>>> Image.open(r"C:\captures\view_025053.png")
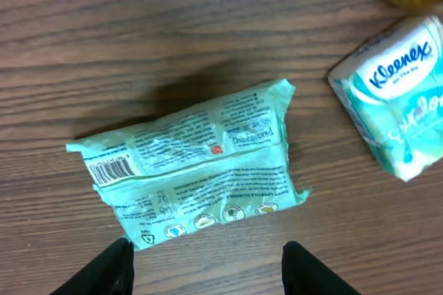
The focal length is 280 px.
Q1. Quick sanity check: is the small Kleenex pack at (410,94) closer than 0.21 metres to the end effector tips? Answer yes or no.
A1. Yes

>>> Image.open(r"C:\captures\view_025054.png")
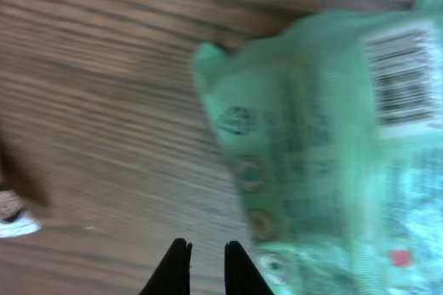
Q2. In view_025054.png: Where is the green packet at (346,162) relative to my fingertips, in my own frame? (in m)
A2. right 0.040; up 0.034; forward 0.003

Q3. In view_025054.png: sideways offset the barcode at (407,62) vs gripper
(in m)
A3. right 0.051

